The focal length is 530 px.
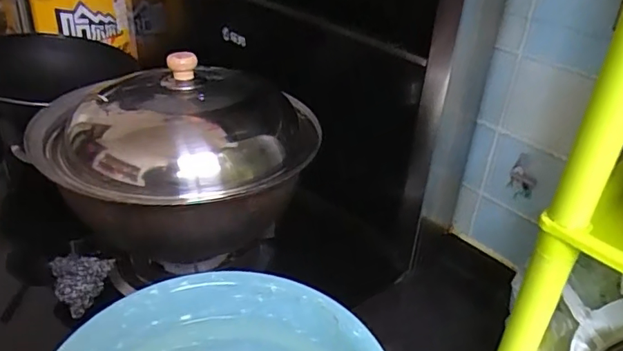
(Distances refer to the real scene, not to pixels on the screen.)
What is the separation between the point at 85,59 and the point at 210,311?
793 millimetres

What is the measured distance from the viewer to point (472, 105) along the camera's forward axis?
0.70 m

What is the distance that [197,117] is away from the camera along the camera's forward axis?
2.032 feet

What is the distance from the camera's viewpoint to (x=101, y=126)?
2.075 ft

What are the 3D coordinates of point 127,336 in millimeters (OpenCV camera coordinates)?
(-191, 168, 552)

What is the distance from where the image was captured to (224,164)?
58.9 cm

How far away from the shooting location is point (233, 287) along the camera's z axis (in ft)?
1.96

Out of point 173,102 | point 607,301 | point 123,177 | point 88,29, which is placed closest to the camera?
point 607,301

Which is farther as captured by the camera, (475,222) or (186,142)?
(475,222)

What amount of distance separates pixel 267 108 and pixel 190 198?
0.17m

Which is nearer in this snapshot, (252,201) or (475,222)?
(252,201)

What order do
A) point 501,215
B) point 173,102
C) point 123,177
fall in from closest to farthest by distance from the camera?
point 123,177 → point 173,102 → point 501,215

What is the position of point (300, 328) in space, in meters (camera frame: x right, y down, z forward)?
(-0.013, 0.168, 0.583)

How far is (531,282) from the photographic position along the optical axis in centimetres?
39.3

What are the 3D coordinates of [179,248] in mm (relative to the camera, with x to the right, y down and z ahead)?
(-155, 86, 624)

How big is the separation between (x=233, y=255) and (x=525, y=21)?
482mm

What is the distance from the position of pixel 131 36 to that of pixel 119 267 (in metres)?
0.86

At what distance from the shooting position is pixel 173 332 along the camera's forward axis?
57.9cm

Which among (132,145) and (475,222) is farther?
(475,222)

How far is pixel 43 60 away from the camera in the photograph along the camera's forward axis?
3.751ft

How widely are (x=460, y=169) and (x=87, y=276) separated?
0.53m

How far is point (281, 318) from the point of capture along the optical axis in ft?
1.94

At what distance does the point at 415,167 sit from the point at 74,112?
1.637 feet
